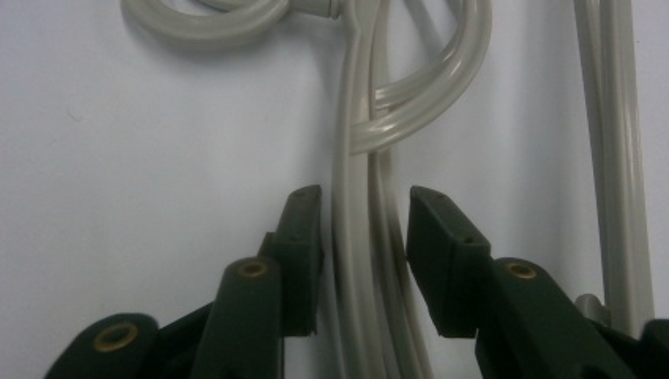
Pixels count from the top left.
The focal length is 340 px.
Estimate the real-world distance between the point at (x=322, y=270) and the point at (x=496, y=183). Round it. -> 8 centimeters
Need to know how much deeper the point at (x=289, y=150) is than the point at (x=322, y=270). Round it. -> 3 centimeters
From the viewpoint of this shot, is the point at (x=496, y=183) under 10 centimeters away? -> no
Camera distance of the point at (x=142, y=217)? Round it. -> 10 centimeters
Straight-line distance, the point at (x=169, y=321) to the point at (x=142, y=217)? Round it. -> 3 centimeters
Is the camera more than 22 centimeters away from the point at (x=193, y=67)? -> no
What's the distance from my viewpoint to the point at (x=403, y=201)? Round it. -> 12 centimeters
For this image, determine the depth of the point at (x=169, y=321). Round it. -> 10 centimeters
